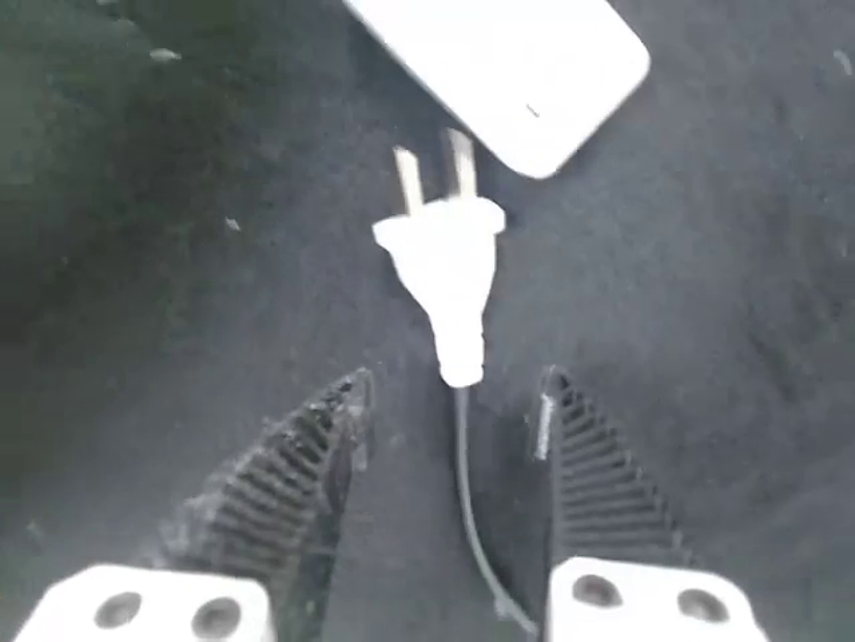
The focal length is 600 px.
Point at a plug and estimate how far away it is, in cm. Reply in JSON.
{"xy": [448, 261], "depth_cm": 12.8}
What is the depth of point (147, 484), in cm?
14.4
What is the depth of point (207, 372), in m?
0.14
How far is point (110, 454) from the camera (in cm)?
14.2
